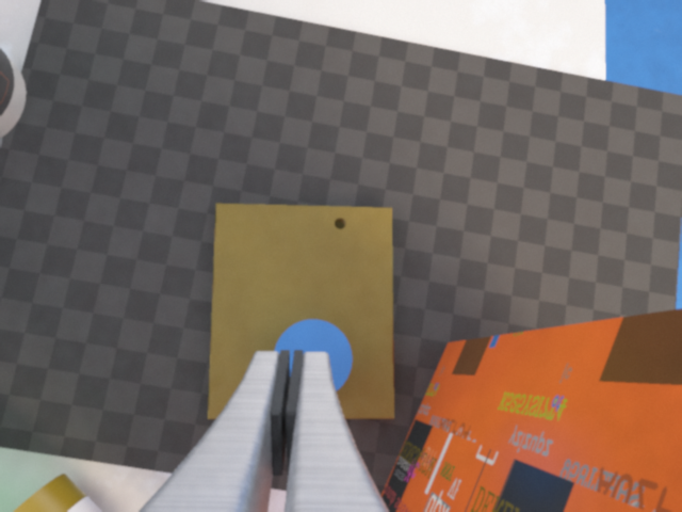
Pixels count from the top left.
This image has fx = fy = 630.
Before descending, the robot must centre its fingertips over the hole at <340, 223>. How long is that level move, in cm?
8.2
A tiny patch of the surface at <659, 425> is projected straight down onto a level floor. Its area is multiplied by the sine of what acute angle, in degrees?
0
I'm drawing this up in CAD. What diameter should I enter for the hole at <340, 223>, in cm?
0.6
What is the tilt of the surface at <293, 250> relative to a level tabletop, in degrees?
0
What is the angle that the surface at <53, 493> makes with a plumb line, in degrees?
26
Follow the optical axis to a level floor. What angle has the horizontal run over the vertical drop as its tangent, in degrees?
11
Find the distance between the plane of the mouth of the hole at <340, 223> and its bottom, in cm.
0.8
